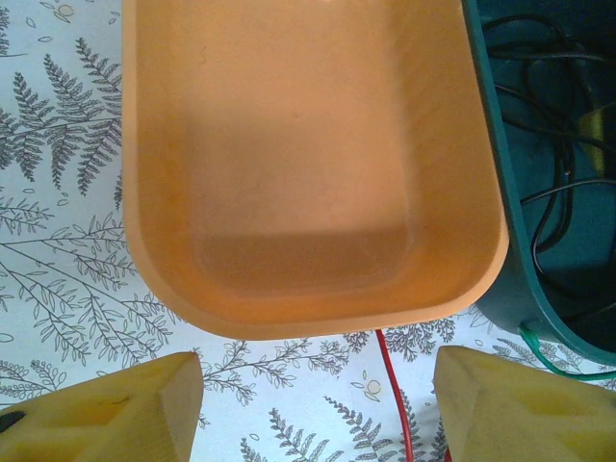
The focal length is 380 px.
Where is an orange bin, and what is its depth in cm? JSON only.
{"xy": [313, 194], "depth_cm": 21.7}
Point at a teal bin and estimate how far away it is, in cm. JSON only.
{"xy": [570, 312], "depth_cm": 23.3}
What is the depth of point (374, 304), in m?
0.176
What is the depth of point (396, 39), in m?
0.243
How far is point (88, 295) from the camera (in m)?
0.183
